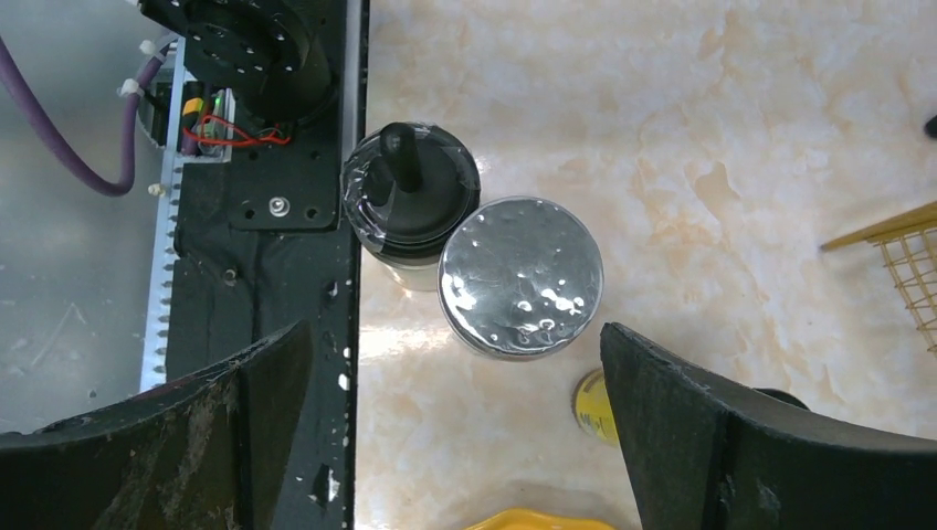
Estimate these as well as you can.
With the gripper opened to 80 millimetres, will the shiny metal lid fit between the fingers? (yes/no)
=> Yes
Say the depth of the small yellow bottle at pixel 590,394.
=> 269 millimetres
